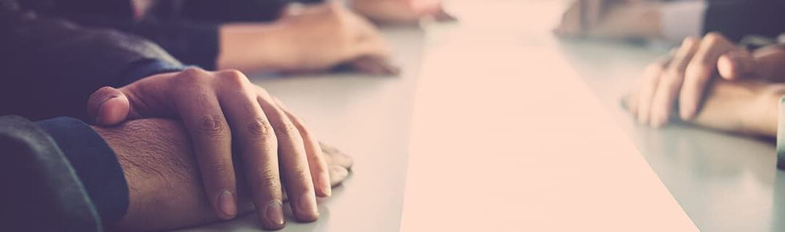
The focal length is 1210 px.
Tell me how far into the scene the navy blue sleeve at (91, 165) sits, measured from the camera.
about 82.5 centimetres
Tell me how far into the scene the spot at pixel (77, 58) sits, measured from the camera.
about 99.0 centimetres
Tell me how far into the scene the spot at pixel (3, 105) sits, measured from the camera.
about 96.4 centimetres
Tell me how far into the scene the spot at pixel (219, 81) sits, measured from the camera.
about 90.2 centimetres
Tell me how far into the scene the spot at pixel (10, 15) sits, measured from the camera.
about 105.3 centimetres
